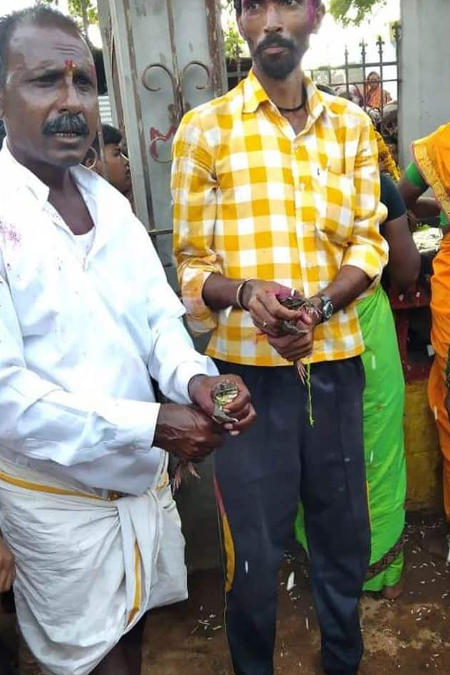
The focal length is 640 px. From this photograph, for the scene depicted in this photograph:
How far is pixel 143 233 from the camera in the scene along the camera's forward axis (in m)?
1.75

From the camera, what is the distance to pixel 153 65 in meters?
2.66

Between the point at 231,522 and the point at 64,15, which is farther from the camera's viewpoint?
the point at 231,522

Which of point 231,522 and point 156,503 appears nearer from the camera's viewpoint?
point 156,503

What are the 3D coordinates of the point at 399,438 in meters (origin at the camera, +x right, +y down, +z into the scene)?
(0.77, 0.44, 2.82)

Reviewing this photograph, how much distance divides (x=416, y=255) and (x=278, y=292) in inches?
46.1

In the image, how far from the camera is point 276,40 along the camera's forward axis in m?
1.99

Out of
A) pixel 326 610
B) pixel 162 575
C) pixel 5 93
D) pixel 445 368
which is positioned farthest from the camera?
pixel 445 368

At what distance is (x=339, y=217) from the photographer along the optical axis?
6.71 ft

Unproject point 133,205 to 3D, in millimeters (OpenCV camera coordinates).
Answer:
(-420, -611, 2911)

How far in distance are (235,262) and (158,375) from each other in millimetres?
539

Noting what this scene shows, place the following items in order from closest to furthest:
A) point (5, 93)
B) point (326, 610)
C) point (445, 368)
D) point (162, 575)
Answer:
point (5, 93) < point (162, 575) < point (326, 610) < point (445, 368)

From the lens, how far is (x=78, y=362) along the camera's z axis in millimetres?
1460

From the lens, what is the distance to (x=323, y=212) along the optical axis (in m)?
2.02

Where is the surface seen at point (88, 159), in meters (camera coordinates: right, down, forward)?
(-0.68, -0.89, 3.14)

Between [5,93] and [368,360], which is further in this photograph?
[368,360]

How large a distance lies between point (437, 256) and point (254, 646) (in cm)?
187

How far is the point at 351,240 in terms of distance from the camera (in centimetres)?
215

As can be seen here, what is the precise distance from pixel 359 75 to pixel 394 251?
16.0 m

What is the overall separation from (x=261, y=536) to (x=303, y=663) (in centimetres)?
85

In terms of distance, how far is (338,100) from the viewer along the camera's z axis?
6.92ft

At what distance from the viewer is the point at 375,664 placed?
8.42 ft

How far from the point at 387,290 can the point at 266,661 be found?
1702 millimetres
